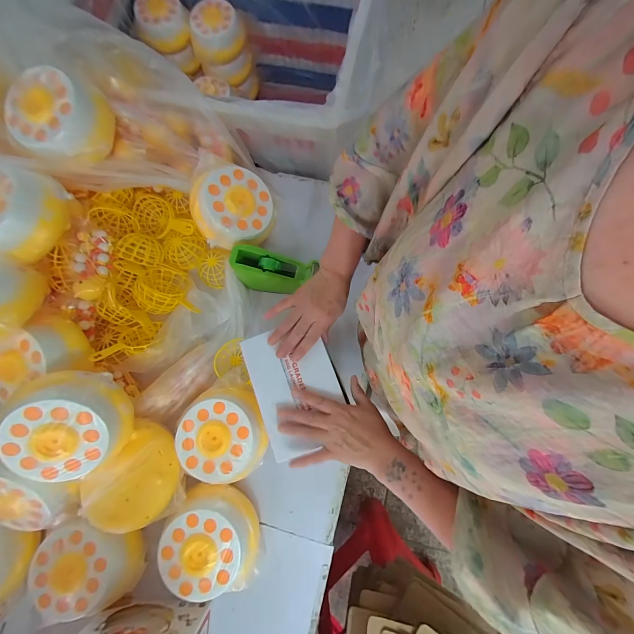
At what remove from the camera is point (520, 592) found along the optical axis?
0.242 meters

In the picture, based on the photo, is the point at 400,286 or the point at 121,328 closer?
the point at 400,286

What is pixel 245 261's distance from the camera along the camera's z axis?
64.6 cm

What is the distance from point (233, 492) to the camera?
22.70 inches

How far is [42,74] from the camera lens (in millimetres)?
498

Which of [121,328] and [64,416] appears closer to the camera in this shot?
[64,416]

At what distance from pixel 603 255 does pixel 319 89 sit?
4.881 feet

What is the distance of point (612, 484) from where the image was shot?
0.524ft

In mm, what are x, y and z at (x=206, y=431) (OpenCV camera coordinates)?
(-208, 215, 546)

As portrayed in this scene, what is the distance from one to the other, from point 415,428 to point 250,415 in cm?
36.7

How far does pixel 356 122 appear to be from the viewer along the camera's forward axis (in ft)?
2.177

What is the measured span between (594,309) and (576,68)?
0.126 metres

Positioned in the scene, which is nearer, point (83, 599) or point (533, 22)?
point (533, 22)

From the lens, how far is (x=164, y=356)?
608 millimetres

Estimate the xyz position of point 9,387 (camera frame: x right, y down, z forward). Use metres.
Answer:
(-0.525, 0.120, 0.495)

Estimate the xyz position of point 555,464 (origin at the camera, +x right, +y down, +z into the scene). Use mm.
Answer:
(149, 92, 181)

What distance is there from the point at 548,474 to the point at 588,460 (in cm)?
2.6

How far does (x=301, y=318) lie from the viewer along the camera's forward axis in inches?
18.21

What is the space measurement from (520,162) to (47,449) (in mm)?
663

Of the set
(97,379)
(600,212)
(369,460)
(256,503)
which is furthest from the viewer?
(256,503)

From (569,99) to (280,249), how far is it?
628 millimetres

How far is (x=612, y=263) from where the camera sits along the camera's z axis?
0.149 metres

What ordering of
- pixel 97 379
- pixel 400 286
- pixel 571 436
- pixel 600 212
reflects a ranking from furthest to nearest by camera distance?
pixel 97 379 > pixel 400 286 > pixel 571 436 > pixel 600 212
